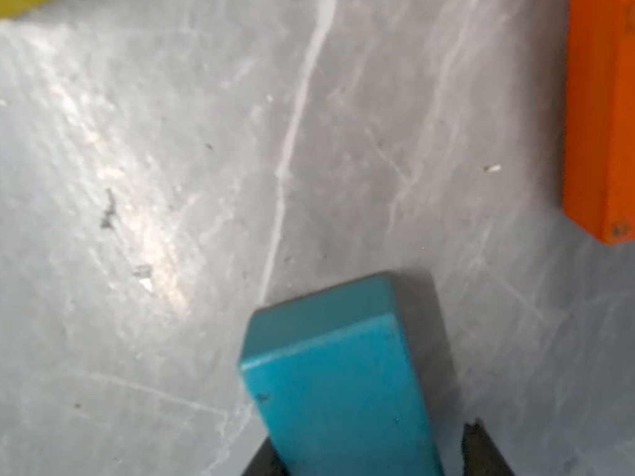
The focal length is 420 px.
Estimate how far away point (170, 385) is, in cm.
9.0
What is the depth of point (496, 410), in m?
0.10
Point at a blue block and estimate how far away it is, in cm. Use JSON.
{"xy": [323, 365], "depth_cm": 7.5}
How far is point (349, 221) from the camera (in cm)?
8.1
